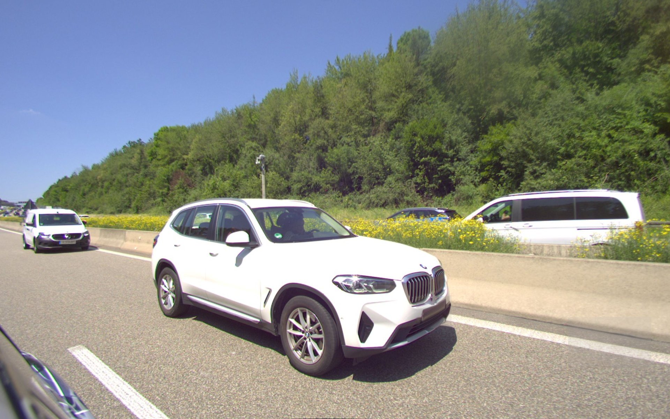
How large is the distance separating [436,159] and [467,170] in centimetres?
312

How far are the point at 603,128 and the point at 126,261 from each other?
30650 mm

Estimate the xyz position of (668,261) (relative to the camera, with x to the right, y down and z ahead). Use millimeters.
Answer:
(3868, 584, 3972)

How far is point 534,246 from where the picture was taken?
21.5 feet

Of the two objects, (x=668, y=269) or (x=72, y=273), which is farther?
(x=72, y=273)

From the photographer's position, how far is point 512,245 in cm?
596

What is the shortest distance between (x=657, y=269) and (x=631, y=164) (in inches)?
1035

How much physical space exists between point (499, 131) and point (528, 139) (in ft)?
10.7

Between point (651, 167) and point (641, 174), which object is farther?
point (641, 174)

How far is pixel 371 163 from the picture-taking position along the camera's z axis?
4053 centimetres

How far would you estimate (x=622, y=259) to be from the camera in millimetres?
4653

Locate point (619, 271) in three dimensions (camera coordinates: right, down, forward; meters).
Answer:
(3.49, 0.73, 4.19)

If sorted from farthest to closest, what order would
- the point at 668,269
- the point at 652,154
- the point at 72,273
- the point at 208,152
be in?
1. the point at 208,152
2. the point at 652,154
3. the point at 72,273
4. the point at 668,269

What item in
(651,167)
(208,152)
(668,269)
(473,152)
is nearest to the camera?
(668,269)

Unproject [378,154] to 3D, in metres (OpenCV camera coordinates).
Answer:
(5.72, -6.17, 40.75)

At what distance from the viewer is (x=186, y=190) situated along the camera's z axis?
3071 inches

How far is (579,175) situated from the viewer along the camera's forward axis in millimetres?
25335

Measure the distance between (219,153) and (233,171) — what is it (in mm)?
13669

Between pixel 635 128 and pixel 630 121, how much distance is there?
1.16m

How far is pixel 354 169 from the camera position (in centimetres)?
4498

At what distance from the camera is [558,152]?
88.6 feet

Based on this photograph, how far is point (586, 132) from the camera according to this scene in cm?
2621

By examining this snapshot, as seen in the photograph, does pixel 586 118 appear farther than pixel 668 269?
Yes
